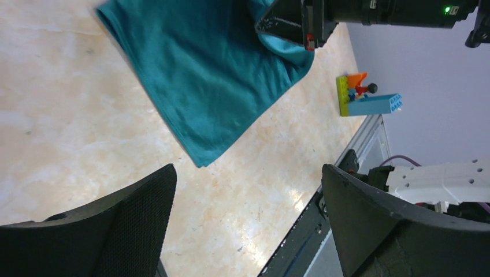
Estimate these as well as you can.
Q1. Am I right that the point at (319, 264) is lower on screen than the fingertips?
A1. yes

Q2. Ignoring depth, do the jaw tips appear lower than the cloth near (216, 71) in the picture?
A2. yes

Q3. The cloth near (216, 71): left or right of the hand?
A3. left

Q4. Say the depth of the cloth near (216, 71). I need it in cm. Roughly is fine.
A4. around 37 cm

